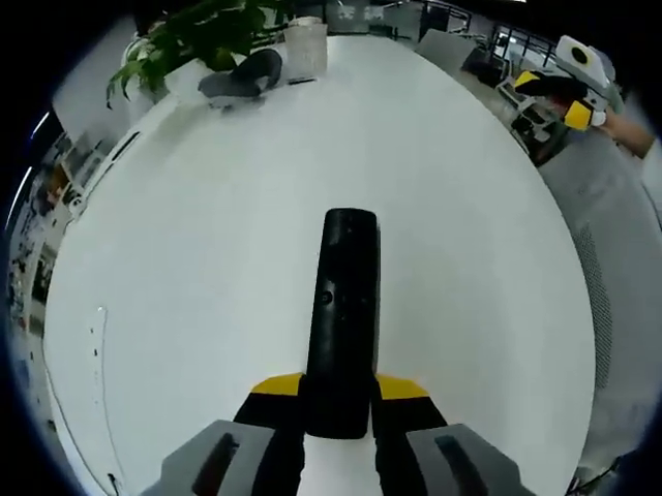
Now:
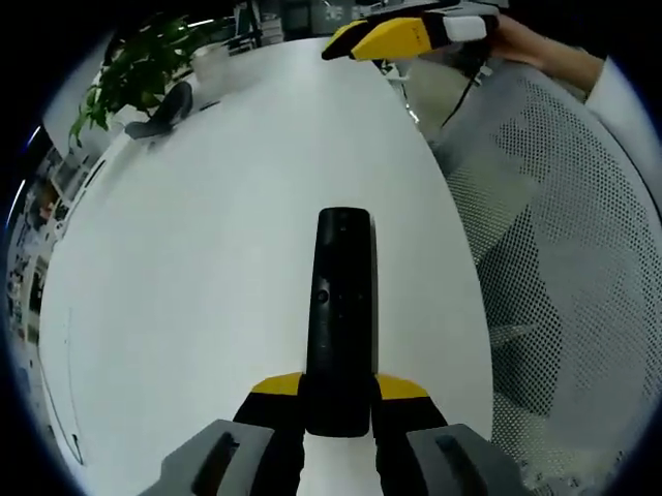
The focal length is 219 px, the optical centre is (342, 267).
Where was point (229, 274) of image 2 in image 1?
[474, 261]
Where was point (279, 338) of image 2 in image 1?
[522, 314]
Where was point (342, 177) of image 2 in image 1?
[512, 190]
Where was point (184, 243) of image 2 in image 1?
[399, 223]
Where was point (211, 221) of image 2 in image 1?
[427, 205]
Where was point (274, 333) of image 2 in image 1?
[519, 310]
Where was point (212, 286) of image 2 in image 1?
[461, 273]
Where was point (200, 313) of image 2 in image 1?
[455, 302]
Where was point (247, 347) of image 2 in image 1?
[505, 326]
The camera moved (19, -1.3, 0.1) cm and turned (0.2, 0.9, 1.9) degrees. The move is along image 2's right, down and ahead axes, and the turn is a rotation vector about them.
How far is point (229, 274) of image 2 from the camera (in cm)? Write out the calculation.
Same point in image 1: (474, 261)
Lens distortion: too large to triangulate
Estimated depth ≈ 15.3 cm
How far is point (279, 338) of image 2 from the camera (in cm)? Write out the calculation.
Same point in image 1: (522, 314)
Lens distortion: too large to triangulate
Estimated depth ≈ 13.5 cm
